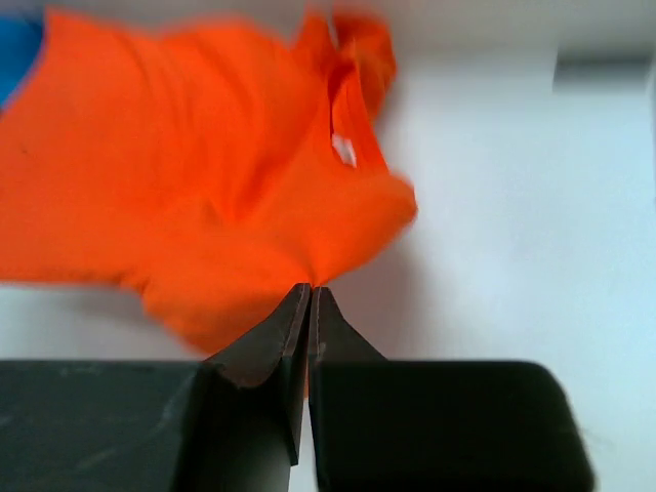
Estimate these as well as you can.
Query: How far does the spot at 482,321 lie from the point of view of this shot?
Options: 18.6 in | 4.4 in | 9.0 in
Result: 18.6 in
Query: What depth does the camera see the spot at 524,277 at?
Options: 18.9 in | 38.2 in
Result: 18.9 in
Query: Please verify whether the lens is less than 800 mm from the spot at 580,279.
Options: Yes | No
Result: Yes
